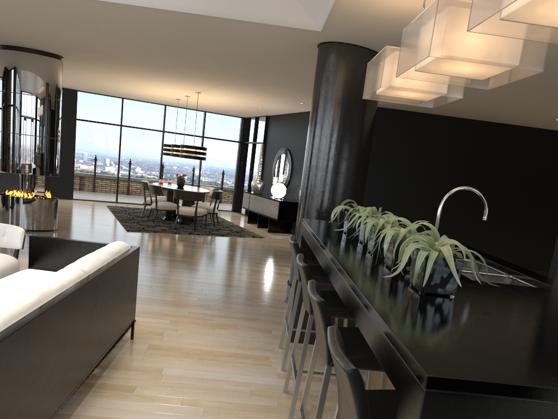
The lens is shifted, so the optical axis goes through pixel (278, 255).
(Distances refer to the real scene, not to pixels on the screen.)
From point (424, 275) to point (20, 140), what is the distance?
7302 millimetres

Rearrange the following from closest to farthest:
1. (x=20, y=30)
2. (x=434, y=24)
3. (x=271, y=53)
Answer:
(x=434, y=24) < (x=271, y=53) < (x=20, y=30)

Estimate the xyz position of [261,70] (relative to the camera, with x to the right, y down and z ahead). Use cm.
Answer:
(-24, -254, 659)

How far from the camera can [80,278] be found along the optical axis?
2.60 meters

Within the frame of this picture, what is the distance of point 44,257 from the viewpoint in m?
3.62

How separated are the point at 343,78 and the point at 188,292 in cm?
277

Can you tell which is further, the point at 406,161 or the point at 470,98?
the point at 406,161

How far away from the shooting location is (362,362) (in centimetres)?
202

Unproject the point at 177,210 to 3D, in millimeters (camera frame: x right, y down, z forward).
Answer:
(-2008, -899, 9555)

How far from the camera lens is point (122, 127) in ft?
41.5

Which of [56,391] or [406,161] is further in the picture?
[406,161]

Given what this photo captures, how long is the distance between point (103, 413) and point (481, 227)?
8.13 m

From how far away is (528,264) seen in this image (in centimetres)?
926

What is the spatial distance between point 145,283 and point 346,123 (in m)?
2.82

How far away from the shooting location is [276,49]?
5.35 m

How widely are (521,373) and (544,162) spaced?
9148 millimetres

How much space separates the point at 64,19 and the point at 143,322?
3.44 m

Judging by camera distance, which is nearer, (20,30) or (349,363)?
(349,363)

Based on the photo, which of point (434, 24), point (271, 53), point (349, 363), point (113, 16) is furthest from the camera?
point (271, 53)

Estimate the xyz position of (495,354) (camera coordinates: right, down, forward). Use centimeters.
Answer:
(55, 25, 123)

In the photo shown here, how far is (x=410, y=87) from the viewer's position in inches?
121

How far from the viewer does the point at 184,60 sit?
6605mm

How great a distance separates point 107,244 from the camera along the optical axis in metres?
3.62
